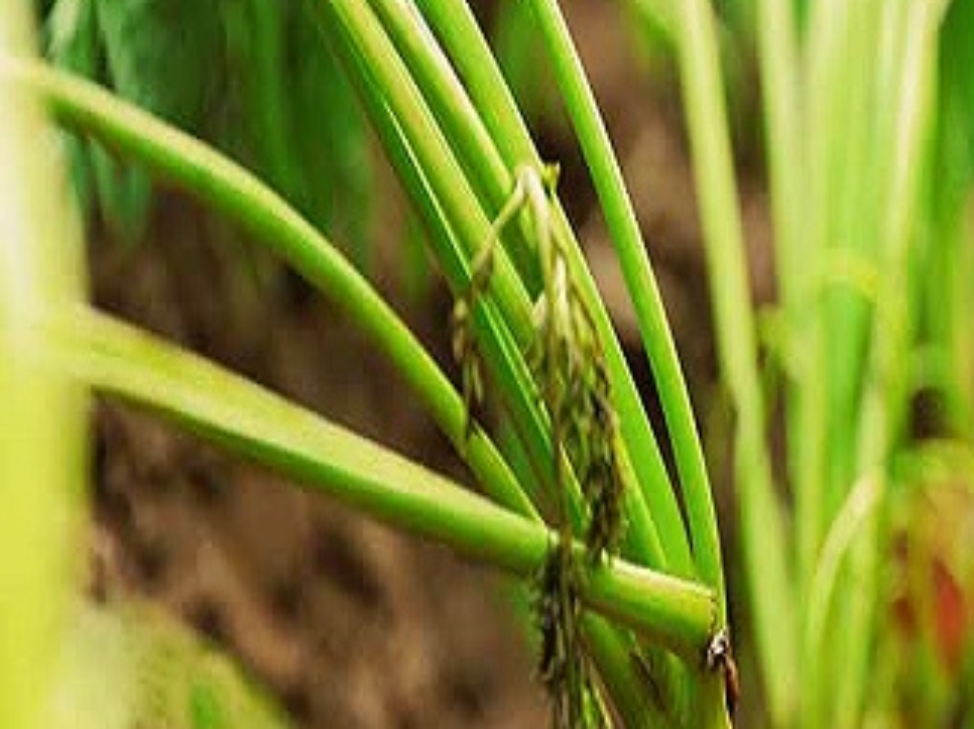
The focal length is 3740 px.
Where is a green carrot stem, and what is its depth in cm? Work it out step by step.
Location: (361, 470)
Edge pixels: (46, 325), (712, 633)
Size in the image = √((712 − 46)² + (633 − 325)²) = 734 px
Physical size ≈ 9.5 cm
Depth = focal length × physical size / size in the image = 3740 × 9.5 / 734 = 48.4 cm
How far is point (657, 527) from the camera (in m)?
0.54
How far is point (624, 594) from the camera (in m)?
0.51
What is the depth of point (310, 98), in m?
0.63
